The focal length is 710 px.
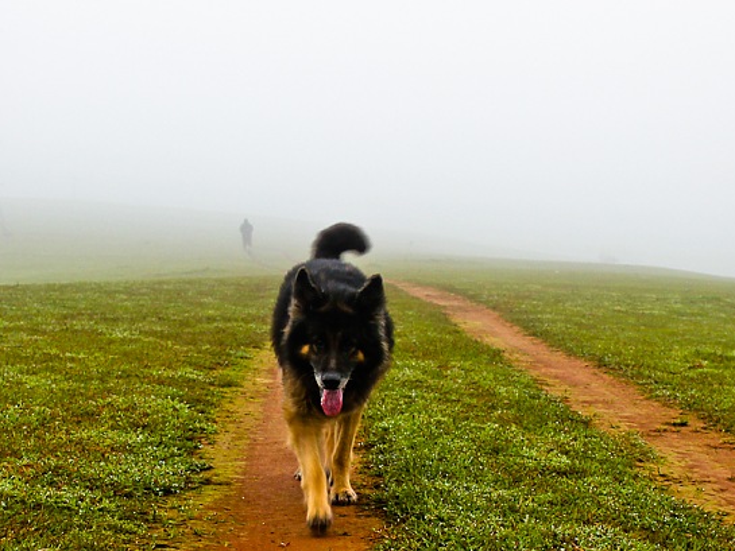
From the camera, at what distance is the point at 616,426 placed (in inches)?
682

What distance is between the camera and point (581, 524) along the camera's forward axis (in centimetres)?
1021

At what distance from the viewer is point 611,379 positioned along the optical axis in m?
23.1

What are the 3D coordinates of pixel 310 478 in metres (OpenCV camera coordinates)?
(-0.79, 2.82, 9.95)

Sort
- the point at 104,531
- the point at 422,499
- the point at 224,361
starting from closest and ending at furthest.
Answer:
the point at 104,531 < the point at 422,499 < the point at 224,361

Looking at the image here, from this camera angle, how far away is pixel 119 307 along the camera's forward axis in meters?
33.8

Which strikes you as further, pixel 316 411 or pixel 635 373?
pixel 635 373

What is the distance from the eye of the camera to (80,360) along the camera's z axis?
1951 cm

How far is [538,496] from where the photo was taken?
1125cm

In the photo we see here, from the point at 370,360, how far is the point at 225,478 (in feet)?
12.0

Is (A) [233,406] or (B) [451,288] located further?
(B) [451,288]

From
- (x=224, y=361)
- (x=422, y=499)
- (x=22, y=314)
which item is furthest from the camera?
(x=22, y=314)

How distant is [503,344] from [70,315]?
58.8ft

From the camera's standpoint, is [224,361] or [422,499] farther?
[224,361]

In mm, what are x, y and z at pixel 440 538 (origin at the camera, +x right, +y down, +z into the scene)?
(942, 3426, 9451)

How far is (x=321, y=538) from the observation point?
9638mm

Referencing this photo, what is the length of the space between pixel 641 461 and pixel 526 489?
13.6 ft

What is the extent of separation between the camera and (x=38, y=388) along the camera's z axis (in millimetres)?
15739

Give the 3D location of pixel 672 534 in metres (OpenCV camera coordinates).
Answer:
(4.29, 3.65, 10.34)

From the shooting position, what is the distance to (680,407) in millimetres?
19718

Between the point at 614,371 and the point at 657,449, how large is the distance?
8721mm

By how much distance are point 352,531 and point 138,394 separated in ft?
27.1

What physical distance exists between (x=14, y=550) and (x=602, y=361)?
70.3ft
